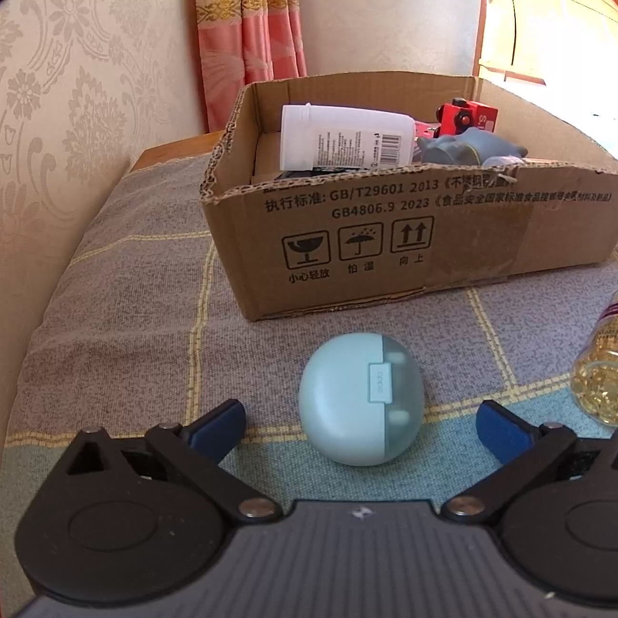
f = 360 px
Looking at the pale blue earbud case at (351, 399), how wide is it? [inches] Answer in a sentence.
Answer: The breadth of the pale blue earbud case at (351, 399) is about 2 in.
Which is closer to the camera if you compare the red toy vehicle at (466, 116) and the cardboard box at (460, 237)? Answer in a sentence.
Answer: Measured from the camera, the closer of the red toy vehicle at (466, 116) and the cardboard box at (460, 237) is the cardboard box.
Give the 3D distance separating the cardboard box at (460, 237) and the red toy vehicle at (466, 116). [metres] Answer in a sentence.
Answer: A string stretched from the cardboard box at (460, 237) to the red toy vehicle at (466, 116) would measure 0.15 m.
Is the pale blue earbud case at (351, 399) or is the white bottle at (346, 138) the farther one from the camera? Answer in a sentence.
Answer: Seen from the camera, of the pale blue earbud case at (351, 399) and the white bottle at (346, 138) the further one is the white bottle.
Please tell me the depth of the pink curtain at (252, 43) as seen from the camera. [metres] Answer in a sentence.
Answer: From the viewpoint of this photo, the pink curtain at (252, 43) is 0.57 m away.
